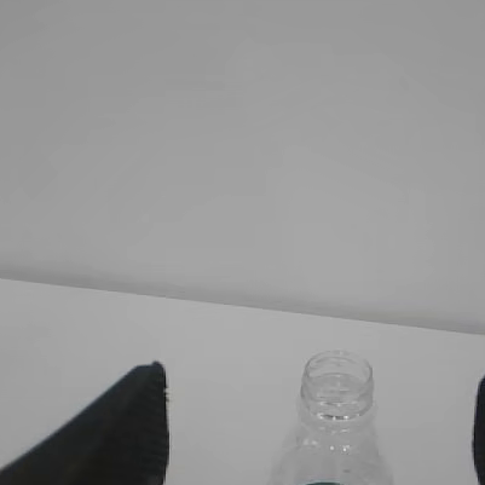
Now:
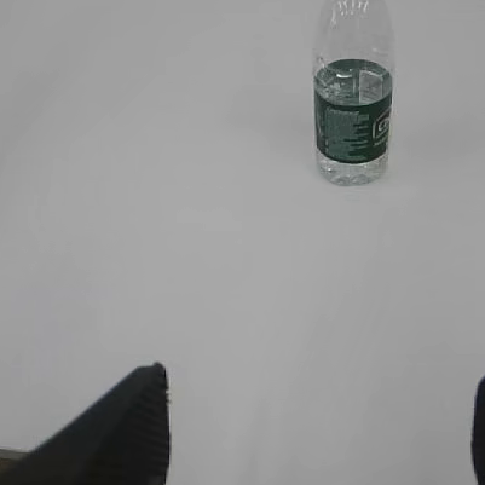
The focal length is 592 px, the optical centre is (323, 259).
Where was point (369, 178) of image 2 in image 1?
out of view
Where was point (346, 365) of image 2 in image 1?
out of view
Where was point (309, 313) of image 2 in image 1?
out of view
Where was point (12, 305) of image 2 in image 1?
out of view
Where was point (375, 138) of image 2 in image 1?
out of view
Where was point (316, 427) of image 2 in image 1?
out of view
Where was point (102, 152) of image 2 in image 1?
out of view
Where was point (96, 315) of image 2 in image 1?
out of view
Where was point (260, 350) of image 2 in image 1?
out of view
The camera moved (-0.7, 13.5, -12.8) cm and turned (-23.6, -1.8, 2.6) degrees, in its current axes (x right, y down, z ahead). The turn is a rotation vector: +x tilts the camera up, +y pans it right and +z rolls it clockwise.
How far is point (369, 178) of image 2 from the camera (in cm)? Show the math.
Same point in image 1: out of view, so can't triangulate
Depth by eye ≈ 47.6 cm
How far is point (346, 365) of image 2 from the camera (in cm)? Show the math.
Same point in image 1: out of view, so can't triangulate
Depth by eye ≈ 37.6 cm
